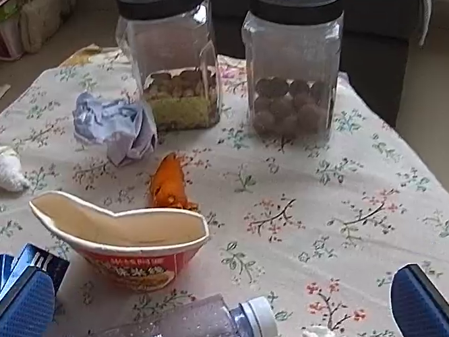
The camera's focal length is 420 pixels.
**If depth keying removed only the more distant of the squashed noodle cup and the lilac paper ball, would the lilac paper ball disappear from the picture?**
yes

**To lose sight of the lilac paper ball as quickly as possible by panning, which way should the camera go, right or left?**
right

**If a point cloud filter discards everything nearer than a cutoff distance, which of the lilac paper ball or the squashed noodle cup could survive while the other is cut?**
the lilac paper ball

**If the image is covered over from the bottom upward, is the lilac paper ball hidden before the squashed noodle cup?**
no

